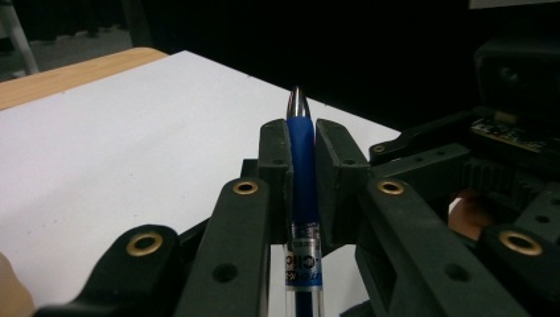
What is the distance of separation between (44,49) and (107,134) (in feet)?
6.74

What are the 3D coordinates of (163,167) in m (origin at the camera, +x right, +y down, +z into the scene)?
(-0.106, 0.007, 0.259)

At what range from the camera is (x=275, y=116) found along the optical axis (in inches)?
13.84

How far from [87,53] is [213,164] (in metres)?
2.05

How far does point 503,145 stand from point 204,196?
202mm

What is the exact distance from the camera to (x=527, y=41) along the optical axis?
107 millimetres

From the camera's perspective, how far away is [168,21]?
1139 mm

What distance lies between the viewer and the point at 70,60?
5.589ft

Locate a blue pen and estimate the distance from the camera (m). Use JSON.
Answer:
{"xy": [303, 172], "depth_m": 0.092}

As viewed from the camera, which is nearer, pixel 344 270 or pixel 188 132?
pixel 344 270

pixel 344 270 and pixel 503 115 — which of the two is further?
pixel 344 270

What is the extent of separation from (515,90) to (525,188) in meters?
0.04

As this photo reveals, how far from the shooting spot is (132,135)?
0.29 m

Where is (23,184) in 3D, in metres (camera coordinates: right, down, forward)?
(-0.200, 0.020, 0.222)

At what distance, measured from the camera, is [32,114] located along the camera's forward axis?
11.34 inches

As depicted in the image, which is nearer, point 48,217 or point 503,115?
point 503,115

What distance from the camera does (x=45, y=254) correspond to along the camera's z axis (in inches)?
7.20

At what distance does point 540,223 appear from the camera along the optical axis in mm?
87
